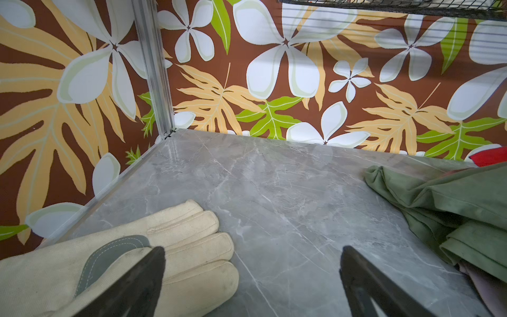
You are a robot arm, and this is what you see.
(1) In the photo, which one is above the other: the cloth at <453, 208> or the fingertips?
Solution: The cloth at <453, 208> appears above the fingertips in the photo.
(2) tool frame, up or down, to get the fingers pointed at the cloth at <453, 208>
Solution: It's down.
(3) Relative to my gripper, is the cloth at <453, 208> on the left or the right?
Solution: I'm going with right.
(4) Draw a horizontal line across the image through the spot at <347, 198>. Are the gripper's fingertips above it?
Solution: No.
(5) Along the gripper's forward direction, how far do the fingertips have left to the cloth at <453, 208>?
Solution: 107 mm forward.
